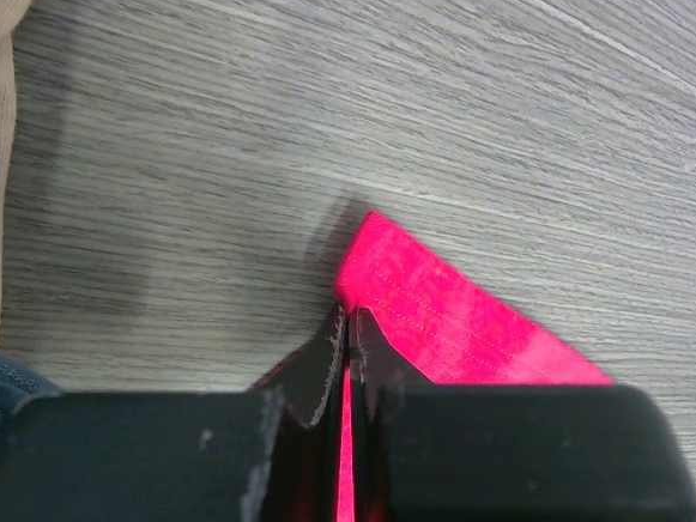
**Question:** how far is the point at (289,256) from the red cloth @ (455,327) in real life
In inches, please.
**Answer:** 2.5 in.

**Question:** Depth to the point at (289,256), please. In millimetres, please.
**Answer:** 143 mm.

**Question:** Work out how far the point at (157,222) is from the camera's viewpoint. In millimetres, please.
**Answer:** 128 mm.

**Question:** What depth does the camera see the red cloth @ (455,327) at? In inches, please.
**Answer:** 6.5 in.

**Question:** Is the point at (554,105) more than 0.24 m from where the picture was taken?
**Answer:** No.

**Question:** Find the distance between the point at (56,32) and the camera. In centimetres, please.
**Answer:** 11.0 cm.

